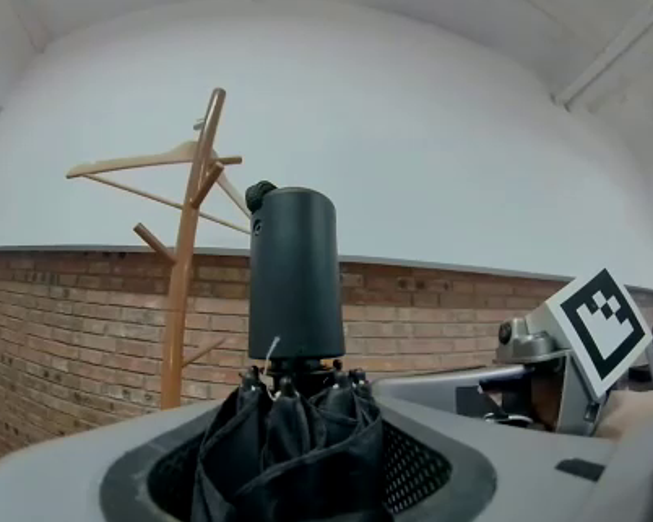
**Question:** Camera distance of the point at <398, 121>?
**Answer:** around 35.2 in

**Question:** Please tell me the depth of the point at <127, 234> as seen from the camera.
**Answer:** around 25.2 in

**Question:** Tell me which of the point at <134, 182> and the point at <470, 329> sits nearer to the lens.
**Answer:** the point at <134, 182>

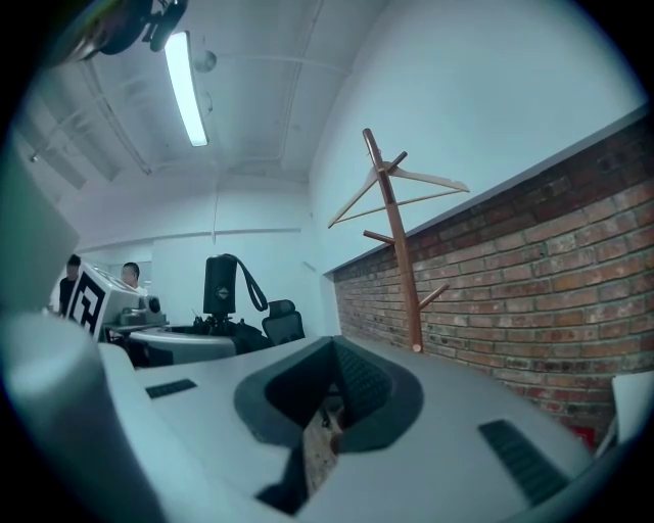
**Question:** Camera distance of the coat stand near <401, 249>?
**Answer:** around 14.2 in

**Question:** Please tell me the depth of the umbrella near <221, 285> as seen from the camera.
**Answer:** around 5.2 in

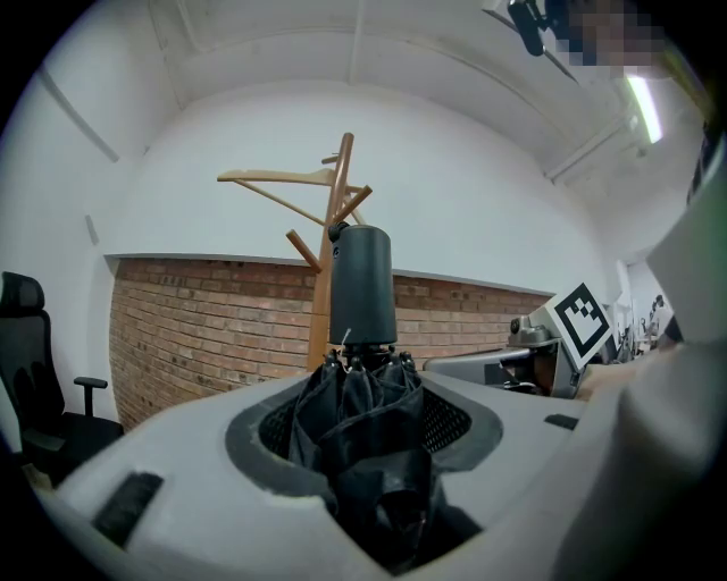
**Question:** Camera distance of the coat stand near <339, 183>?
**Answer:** around 13.7 in

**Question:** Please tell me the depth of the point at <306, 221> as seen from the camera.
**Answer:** around 24.9 in

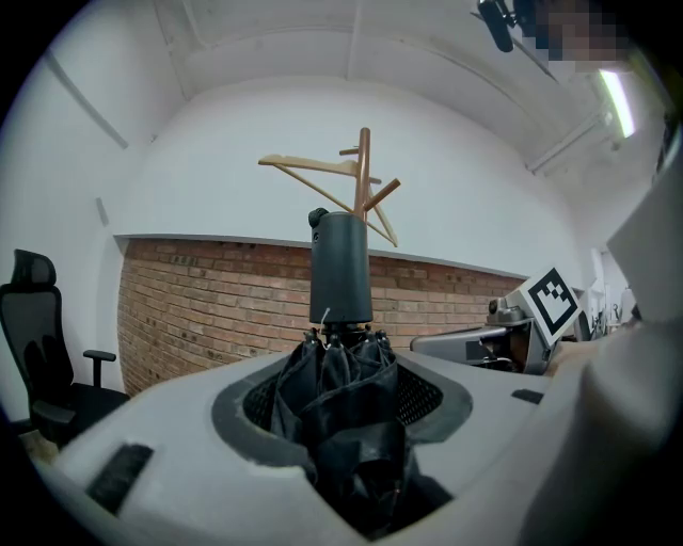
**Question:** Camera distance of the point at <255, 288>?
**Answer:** around 28.2 in

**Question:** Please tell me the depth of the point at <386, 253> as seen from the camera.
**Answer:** around 26.8 in

